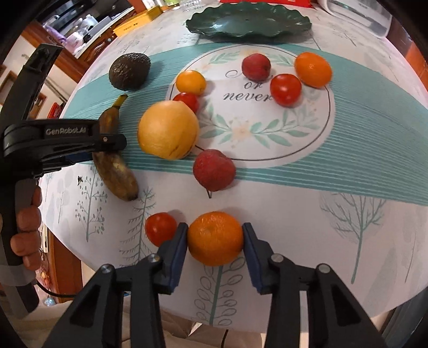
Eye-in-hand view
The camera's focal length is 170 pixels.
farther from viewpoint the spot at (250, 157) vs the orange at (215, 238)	The spot at (250, 157)
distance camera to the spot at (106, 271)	60mm
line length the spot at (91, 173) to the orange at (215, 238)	203mm
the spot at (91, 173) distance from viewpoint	186mm
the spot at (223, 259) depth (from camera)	99mm
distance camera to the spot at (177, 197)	147mm
